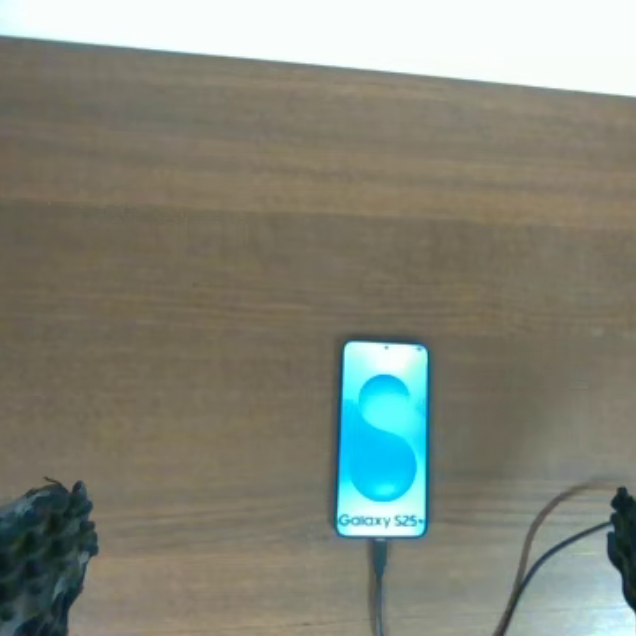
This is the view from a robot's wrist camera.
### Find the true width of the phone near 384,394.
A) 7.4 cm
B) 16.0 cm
A

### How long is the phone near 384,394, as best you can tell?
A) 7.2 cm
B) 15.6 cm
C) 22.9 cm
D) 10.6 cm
B

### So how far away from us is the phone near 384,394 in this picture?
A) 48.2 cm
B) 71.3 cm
A

